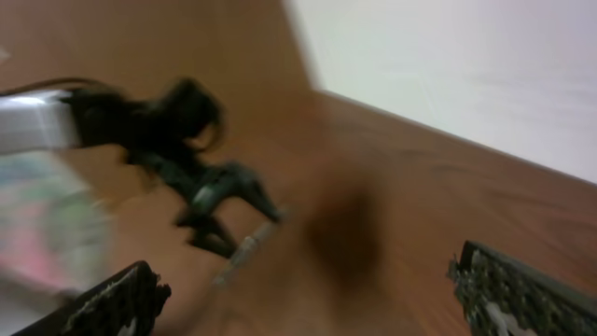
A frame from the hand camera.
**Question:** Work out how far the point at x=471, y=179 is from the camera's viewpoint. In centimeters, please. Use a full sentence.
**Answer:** The range from the camera to the point at x=471, y=179 is 54.1 centimeters.

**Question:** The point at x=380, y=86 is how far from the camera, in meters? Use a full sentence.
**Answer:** From the viewpoint of this photo, the point at x=380, y=86 is 0.776 meters away.

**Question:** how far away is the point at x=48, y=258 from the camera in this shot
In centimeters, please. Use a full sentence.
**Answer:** The distance from the camera to the point at x=48, y=258 is 92.6 centimeters.

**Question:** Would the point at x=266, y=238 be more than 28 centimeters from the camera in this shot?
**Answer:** Yes.

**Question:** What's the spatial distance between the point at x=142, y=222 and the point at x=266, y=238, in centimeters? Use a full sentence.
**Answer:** As the crow flies, the point at x=142, y=222 to the point at x=266, y=238 is 42.0 centimeters.

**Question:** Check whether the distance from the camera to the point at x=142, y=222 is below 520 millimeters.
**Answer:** No.

